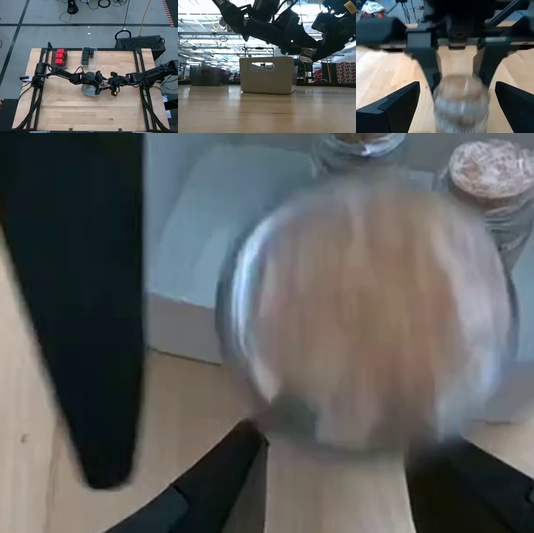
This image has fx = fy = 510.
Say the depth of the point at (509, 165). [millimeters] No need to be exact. Around 172 millimetres.
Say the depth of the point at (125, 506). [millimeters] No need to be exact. Around 188 millimetres.
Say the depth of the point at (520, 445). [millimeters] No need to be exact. Around 189 millimetres.
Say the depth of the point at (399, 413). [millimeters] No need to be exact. Around 67 millimetres.
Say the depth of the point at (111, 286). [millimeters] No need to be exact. Around 72 millimetres.
